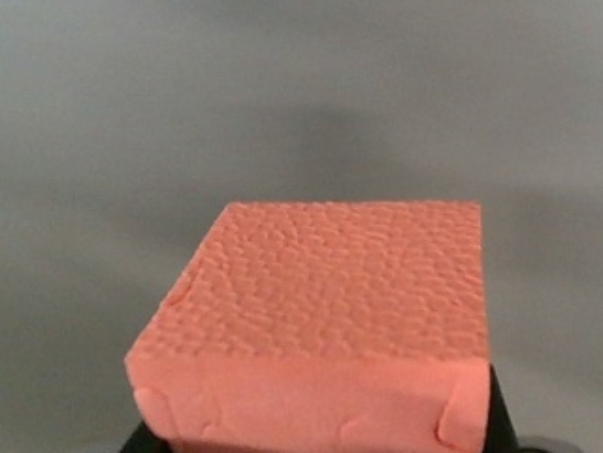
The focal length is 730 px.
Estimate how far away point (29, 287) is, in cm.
33.2
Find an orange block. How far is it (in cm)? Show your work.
Pixel: (309, 365)
Edge pixels: (134, 391), (488, 391)
Size in pixels = 488 - 134 = 354 px
Real size ~ 6.2 cm
Depth = focal length * real size / size in pixels = 730 * 6.2 / 354 = 12.8 cm
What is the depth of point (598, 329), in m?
0.267
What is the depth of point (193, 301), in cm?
14.1
